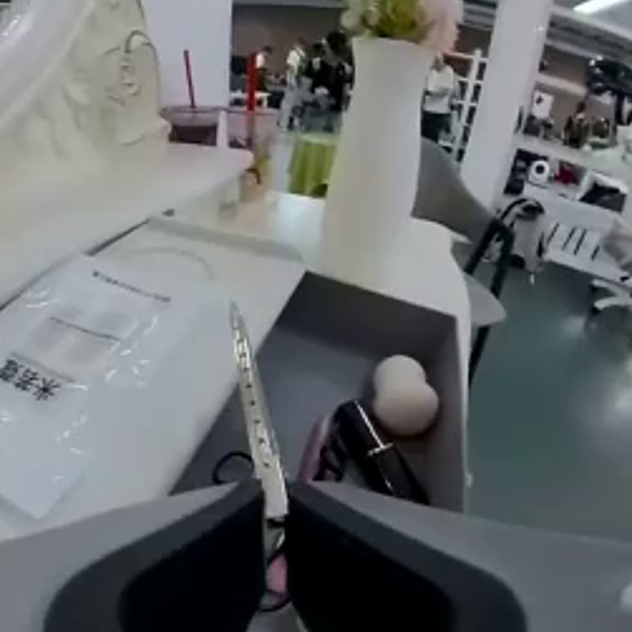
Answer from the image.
sensor-to-open grey box distance (cm) = 29.5
the sponge physical width (cm) = 3.9
